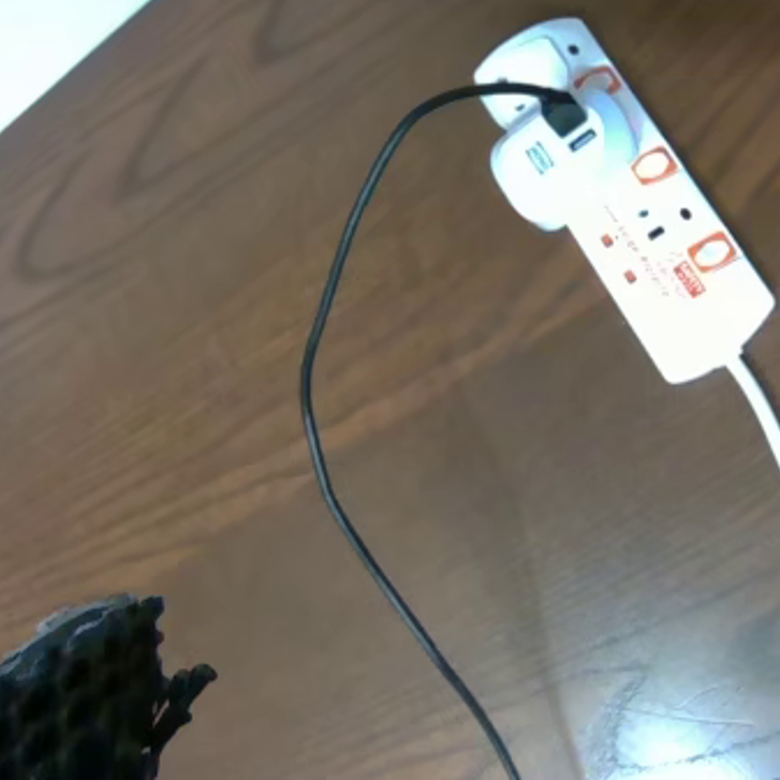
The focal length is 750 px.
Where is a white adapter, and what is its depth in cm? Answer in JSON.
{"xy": [591, 174], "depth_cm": 35.9}
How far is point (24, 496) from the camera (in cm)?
52.7
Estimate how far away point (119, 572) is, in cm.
49.8
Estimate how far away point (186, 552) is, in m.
0.482
